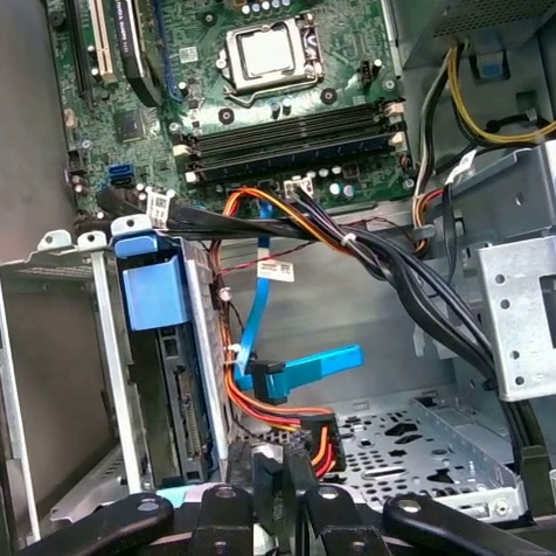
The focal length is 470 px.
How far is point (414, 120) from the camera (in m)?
0.333
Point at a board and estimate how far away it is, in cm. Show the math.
Location: (115, 130)
Opposite edges: (62, 105), (394, 99)
Size in the image = sqrt((394 - 62)^2 + (105 - 99)^2) = 332 px
Actual size ≈ 24.2 cm
Depth = focal length * actual size / size in the image = 470 * 24.2 / 332 = 34.3 cm
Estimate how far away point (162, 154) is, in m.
0.337
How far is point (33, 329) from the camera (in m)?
0.256
